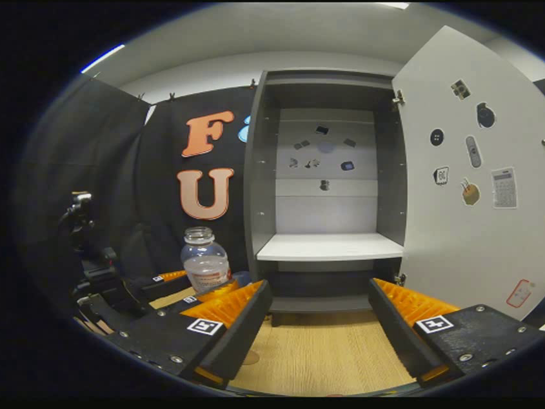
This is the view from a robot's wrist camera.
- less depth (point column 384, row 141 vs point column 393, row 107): point column 393, row 107
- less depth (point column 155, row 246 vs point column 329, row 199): point column 329, row 199
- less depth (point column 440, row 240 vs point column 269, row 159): point column 440, row 240
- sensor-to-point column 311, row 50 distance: 112.0 cm
